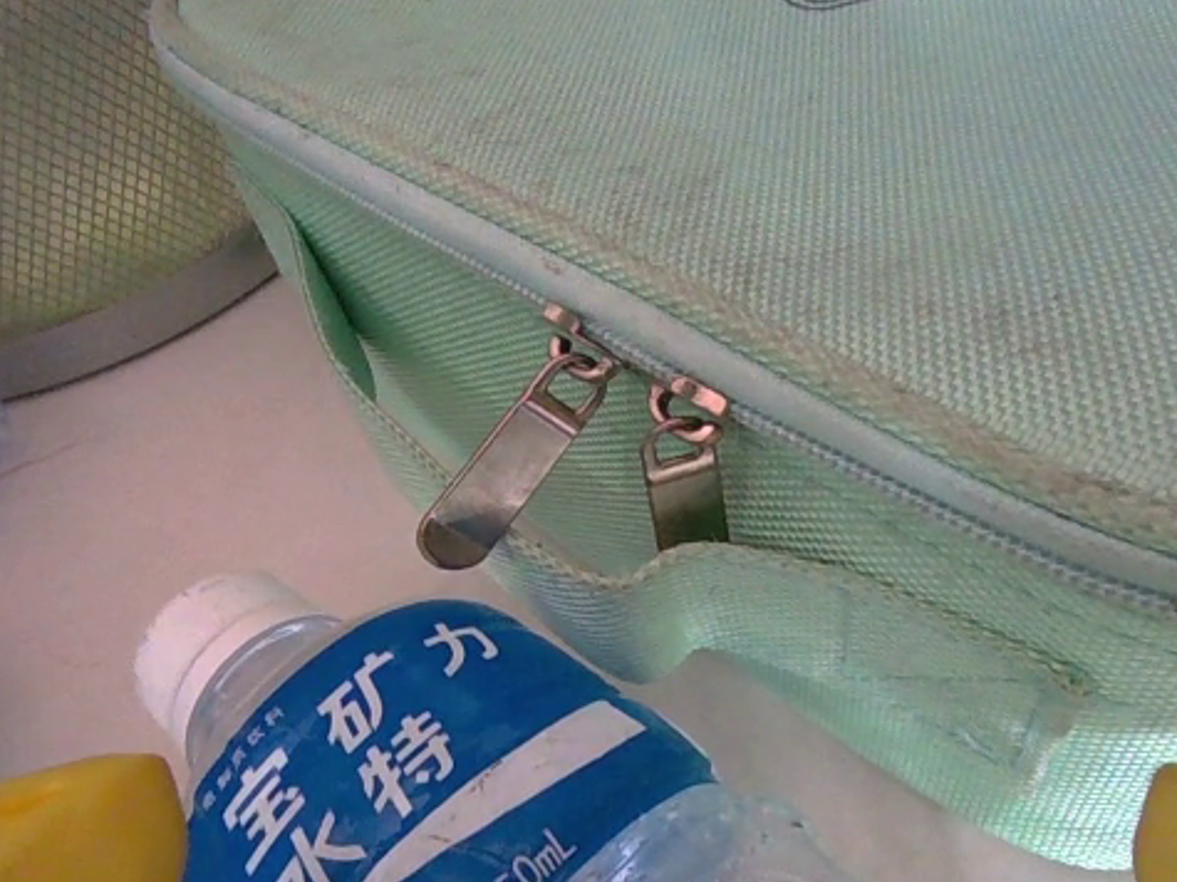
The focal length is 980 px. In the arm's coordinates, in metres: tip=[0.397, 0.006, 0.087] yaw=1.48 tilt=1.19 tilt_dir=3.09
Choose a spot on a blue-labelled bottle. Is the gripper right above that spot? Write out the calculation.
Blue-labelled bottle: pixel (429, 833)
Spot straight below the gripper: (674, 859)
Error right in the picture ≈ -0.026 m
Error up in the picture ≈ 0.002 m
Picture right, in the arm's axes = (cos(yaw), sin(yaw)) = (cos(1.48), sin(1.48)) = (0.091, 0.996)
Picture up, in the arm's axes = (-sin(yaw), cos(yaw)) = (-0.996, 0.091)
Move = error right · picture right + error up · picture up = -0.026 · (0.091, 0.996) + 0.002 · (-0.996, 0.091) = (-0.004, -0.026) m
Goal = tip + move = (0.397, 0.006) + (-0.004, -0.026) = (0.393, -0.020) m
Distance to move = √((-0.004)² + (-0.026)²) = 0.026 m
Lined up (within 0.02 m)? 0.026 ≥ 0.02, so no
